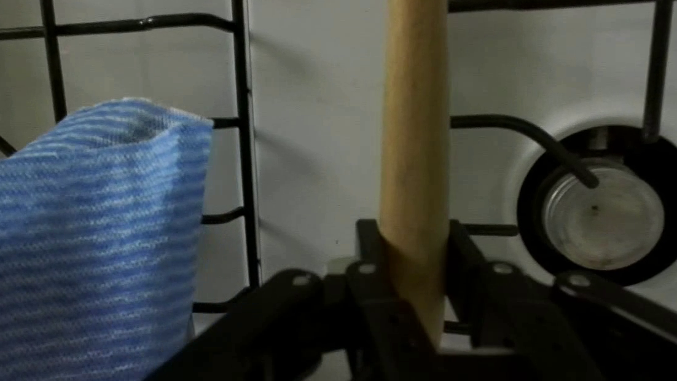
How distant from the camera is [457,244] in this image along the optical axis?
0.150 meters

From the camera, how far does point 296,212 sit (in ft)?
0.950

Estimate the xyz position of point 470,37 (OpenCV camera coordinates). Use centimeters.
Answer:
(7.9, -9.2, 27.7)

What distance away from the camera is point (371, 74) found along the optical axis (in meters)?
0.268

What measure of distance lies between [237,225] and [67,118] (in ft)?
0.405

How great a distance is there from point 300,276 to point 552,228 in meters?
0.209

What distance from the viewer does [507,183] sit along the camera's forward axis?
11.33 inches

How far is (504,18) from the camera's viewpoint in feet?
0.895

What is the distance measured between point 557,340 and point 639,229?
21.6cm

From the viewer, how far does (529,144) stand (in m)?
0.282

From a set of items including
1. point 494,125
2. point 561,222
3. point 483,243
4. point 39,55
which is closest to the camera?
point 494,125

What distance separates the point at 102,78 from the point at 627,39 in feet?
1.117

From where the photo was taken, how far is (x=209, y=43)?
30.2 cm

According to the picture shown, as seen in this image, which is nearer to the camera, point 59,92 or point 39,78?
point 59,92

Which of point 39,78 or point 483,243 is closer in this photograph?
point 483,243

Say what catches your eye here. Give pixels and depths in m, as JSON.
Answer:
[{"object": "wooden spoon", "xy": [416, 102], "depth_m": 0.146}]

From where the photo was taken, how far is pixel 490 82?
0.280 metres

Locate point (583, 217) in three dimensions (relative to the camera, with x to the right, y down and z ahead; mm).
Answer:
(144, 16, 270)
